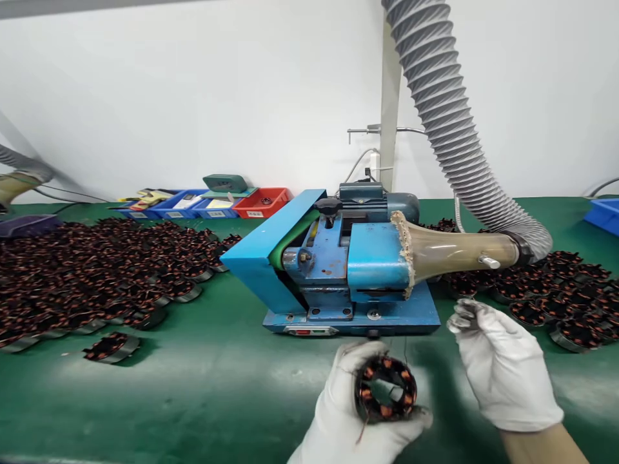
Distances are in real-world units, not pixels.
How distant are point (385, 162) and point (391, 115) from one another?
145 mm

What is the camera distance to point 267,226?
30.6 centimetres

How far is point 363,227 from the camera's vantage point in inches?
12.41

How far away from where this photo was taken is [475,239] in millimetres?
247

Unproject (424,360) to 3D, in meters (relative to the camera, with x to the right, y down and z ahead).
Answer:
(0.222, 0.335, 0.357)

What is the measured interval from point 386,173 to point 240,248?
1.763 feet

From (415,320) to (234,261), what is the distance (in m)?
0.28

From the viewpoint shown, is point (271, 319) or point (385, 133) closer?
point (271, 319)

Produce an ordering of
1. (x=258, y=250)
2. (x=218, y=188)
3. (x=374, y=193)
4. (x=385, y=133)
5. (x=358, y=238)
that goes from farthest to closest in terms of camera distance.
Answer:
(x=218, y=188), (x=385, y=133), (x=374, y=193), (x=358, y=238), (x=258, y=250)

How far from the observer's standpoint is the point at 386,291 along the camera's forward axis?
255 mm

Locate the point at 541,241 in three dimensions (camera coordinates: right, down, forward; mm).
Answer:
(327, 17, 224)

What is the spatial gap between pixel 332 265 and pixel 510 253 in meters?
0.25

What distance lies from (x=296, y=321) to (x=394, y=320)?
0.501ft

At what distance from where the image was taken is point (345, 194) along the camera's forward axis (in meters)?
0.44

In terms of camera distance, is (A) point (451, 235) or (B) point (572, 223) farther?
(B) point (572, 223)

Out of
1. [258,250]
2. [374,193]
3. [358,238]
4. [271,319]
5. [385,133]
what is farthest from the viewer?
[385,133]

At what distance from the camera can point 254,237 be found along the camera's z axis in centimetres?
27.3

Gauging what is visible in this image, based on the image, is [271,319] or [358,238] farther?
[271,319]

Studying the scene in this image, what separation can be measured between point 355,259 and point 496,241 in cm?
20.8

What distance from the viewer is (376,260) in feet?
0.78

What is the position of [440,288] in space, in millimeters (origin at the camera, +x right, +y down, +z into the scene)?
(277, 159, 384)

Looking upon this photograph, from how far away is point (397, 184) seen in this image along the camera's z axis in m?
0.71

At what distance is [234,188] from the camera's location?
0.84 meters
